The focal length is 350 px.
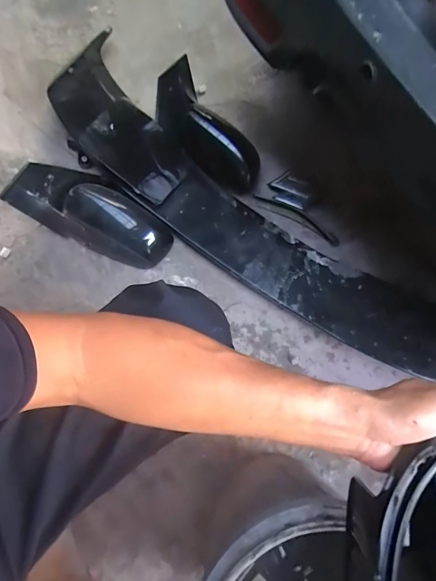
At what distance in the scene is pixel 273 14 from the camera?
0.526 m

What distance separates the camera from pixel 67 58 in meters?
0.960

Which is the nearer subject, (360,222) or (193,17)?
(360,222)

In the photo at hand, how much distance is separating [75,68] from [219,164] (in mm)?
404

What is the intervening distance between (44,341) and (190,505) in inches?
23.53

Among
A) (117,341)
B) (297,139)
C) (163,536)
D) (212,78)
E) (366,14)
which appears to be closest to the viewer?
(117,341)

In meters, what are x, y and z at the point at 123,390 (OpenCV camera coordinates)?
(-0.076, 0.080, 0.279)

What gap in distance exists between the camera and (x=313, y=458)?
2.318 feet

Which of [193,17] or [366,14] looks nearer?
[366,14]

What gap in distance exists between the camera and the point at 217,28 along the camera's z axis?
100.5 cm

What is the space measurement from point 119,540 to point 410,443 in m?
0.640

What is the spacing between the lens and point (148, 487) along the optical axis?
714 millimetres

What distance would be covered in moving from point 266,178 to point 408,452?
0.724 meters

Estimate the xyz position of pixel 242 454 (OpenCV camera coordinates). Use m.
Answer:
(0.051, 0.342, 0.729)

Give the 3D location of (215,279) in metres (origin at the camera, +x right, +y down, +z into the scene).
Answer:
(-0.005, -0.025, 0.819)

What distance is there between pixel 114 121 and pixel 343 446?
2.501 ft

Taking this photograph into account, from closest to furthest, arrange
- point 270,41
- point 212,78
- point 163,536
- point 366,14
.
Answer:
point 366,14 < point 270,41 < point 163,536 < point 212,78

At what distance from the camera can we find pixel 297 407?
0.936ft

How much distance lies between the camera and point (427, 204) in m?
0.814

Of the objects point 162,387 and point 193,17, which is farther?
point 193,17

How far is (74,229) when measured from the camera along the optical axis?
2.409ft

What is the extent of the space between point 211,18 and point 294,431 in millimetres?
1170

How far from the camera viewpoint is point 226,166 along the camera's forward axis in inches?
35.01
